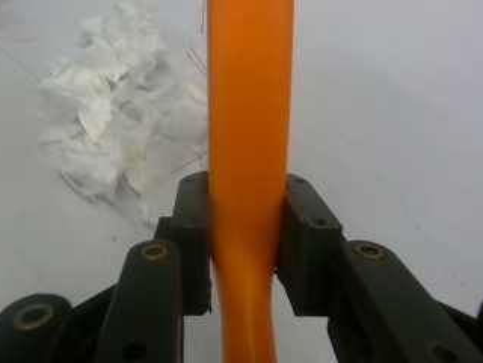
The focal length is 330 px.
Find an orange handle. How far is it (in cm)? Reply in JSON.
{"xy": [249, 23], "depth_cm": 7.8}
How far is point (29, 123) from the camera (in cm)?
24.1
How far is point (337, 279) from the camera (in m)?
0.074
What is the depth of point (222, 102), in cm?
8.3
